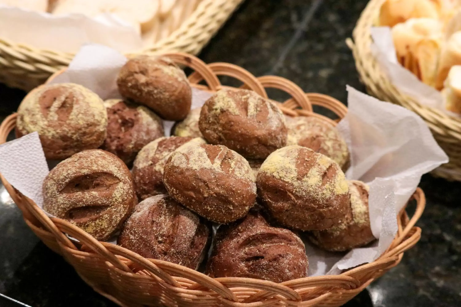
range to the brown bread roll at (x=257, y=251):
50 cm
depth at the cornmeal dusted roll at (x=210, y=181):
49 cm
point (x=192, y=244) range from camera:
51 cm
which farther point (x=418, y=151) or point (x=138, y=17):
Point (x=138, y=17)
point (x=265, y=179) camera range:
52 cm
